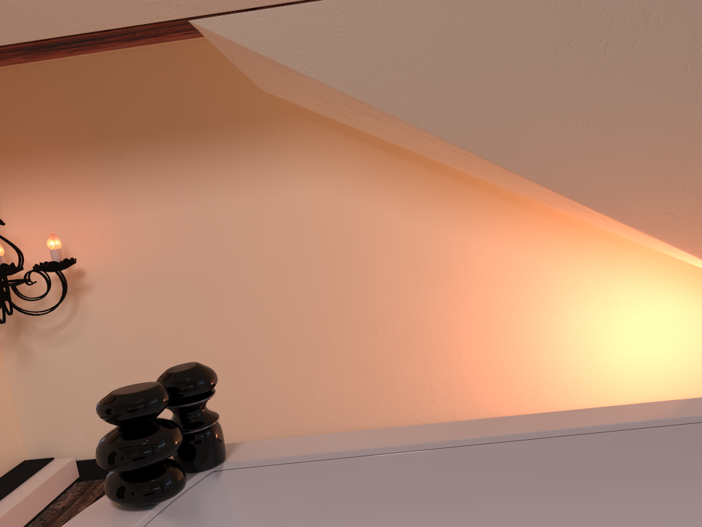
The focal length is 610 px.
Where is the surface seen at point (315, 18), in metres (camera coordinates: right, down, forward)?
(-0.08, -0.57, 1.30)

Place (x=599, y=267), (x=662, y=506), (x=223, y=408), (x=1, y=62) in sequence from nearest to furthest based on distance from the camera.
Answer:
(x=662, y=506), (x=1, y=62), (x=599, y=267), (x=223, y=408)

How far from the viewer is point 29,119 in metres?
2.67

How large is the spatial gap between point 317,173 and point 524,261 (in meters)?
0.98

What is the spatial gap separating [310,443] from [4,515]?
1771 mm

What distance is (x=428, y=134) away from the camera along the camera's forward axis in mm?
1516

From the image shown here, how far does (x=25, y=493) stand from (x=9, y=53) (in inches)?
75.6

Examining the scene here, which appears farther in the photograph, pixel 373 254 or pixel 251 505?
pixel 373 254

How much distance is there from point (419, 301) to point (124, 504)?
1.82 metres

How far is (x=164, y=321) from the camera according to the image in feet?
9.11

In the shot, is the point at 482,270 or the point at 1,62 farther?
the point at 482,270

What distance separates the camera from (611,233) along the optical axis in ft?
8.56

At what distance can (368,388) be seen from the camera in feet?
9.14

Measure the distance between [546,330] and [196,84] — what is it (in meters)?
1.87

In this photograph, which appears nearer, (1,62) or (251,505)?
(251,505)

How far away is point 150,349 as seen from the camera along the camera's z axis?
280 cm

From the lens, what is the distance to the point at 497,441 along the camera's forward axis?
119cm

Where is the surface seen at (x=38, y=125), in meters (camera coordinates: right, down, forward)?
(-1.38, -0.71, 2.68)

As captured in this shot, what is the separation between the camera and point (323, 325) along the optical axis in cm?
274

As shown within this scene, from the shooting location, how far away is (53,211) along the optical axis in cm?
272

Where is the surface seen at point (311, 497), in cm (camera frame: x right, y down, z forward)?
(-8, 42, 123)

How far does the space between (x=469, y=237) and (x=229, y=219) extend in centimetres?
106

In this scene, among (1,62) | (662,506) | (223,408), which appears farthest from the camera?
(223,408)
